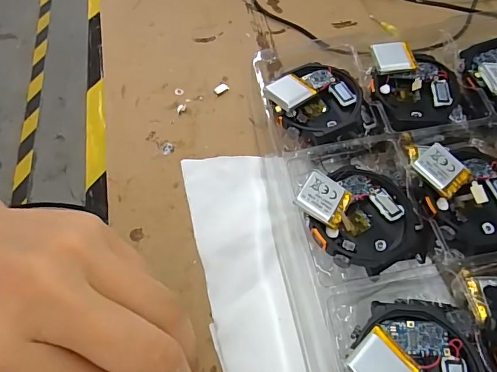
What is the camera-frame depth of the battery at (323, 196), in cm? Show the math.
Edges: (298, 192), (348, 222)
Physical size parallel to the image plane ≈ 2.7 cm
Size in pixels = √((348 - 298)² + (222 - 192)²) = 58 px
Focal length ≈ 410 px
Distance from the camera = focal length × physical size / size in pixels = 410 × 2.7 / 58 = 19.1 cm
